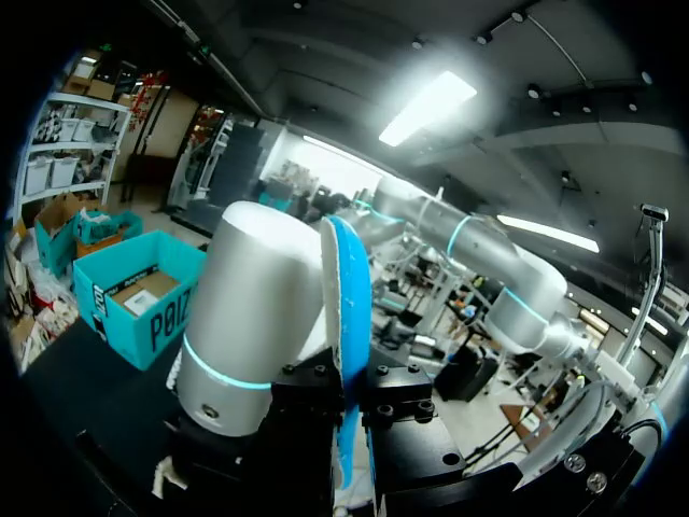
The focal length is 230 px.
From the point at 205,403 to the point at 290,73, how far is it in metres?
4.27

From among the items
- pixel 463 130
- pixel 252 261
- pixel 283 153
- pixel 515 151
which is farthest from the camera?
pixel 283 153

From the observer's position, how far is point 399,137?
221.3 cm

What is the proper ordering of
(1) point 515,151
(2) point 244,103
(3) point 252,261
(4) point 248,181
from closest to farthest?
(3) point 252,261 → (4) point 248,181 → (1) point 515,151 → (2) point 244,103

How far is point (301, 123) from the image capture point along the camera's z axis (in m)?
4.07

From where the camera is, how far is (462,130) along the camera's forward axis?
7.762ft

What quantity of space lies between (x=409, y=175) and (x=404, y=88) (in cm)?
237.9

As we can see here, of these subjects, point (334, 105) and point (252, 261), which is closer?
point (252, 261)

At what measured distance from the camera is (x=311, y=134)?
163.61 inches

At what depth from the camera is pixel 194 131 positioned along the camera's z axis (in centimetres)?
281.3

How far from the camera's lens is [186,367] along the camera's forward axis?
0.409 feet

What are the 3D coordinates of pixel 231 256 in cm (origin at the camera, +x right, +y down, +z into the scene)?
(-6.6, -0.4, 11.5)

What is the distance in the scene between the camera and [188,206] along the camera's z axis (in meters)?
1.31

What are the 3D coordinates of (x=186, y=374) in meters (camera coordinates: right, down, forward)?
(-0.125, 0.084, 0.125)

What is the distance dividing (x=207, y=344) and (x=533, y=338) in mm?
488

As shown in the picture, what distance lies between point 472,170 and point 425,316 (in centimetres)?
291.9

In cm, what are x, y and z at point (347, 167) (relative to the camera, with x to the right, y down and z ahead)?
(-7.2, -202.0, 444.6)

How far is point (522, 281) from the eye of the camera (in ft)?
1.08

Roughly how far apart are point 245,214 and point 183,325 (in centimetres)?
59.3

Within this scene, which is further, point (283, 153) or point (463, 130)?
point (283, 153)

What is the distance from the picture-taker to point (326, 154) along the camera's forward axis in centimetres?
436.9

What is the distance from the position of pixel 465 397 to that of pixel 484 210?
416.9 centimetres

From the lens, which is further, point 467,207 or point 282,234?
point 467,207
